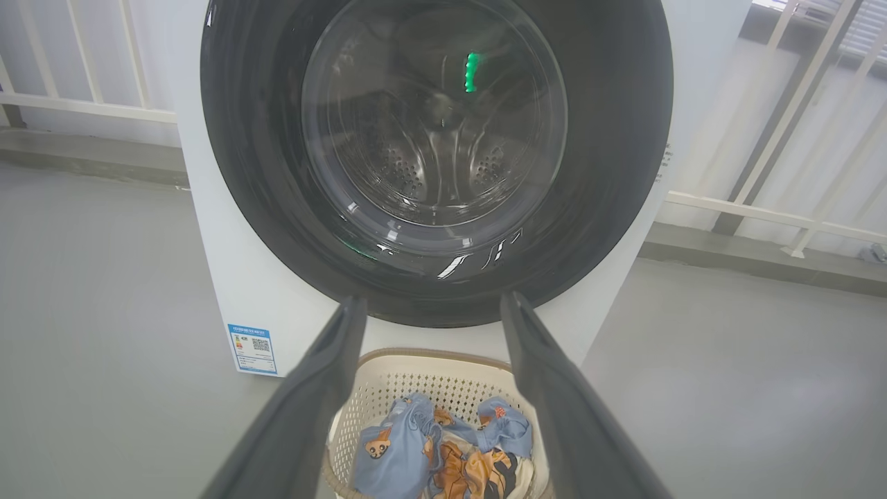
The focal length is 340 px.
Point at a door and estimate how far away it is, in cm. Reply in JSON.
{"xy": [610, 174], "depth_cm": 36.9}
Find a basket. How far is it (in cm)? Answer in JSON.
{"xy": [416, 374], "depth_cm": 57.1}
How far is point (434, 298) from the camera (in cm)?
45.9
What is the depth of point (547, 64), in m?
0.342
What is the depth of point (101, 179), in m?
1.238
